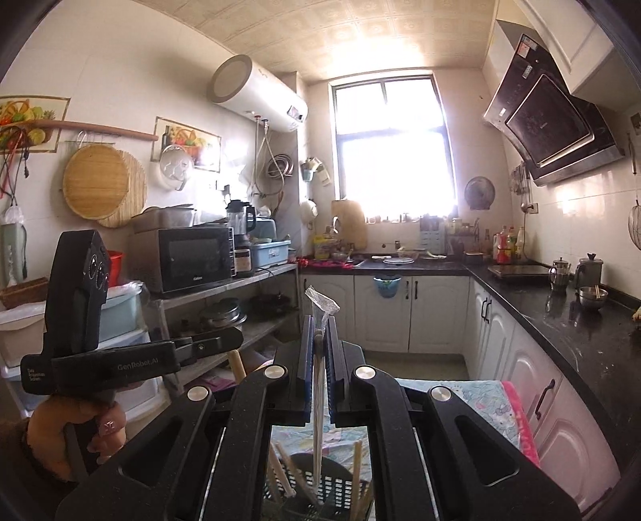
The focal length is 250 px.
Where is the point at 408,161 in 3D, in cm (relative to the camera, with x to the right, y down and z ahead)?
(84.2, -95.5, 206.0)

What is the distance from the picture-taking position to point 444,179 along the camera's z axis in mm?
1943

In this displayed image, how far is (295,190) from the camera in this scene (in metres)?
2.08

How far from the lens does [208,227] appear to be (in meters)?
1.04

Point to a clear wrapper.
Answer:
(319,401)

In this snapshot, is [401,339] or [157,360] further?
[401,339]

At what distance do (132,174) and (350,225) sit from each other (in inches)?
70.02

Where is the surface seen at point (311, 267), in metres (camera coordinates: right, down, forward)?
(-0.050, 0.032, 1.841)

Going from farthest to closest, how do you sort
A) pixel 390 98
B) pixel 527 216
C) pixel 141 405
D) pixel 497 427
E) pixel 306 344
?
1. pixel 390 98
2. pixel 527 216
3. pixel 141 405
4. pixel 497 427
5. pixel 306 344

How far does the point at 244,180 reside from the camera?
72.30 inches

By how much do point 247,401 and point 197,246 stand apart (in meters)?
1.06

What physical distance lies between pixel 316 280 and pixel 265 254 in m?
0.46

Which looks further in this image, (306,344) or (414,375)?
(414,375)

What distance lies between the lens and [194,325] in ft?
4.03

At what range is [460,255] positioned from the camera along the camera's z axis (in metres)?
1.76

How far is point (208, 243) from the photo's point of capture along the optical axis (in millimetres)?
1040

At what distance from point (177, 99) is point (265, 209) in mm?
1093

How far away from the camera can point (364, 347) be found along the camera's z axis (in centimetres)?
178.0
